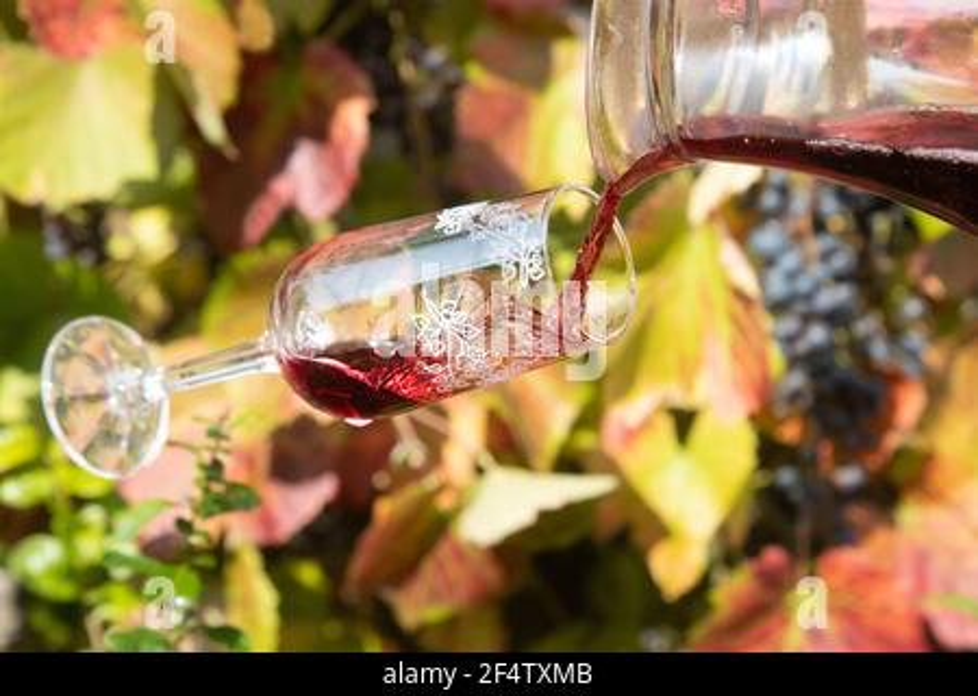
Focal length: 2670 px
The glass foot @ (105, 396): how wide? (Unit: millimetres) Number only.
61
The wine glass @ (364, 325): how wide? (Unit: millimetres) Number only.
61
Work out which of the glass stem @ (222, 366) and the grape leaf @ (690, 320) is closer to the camera.
glass stem
Quick one: depth of the red leaf @ (287, 144)? (Unit: millimetres) Number only.
1163
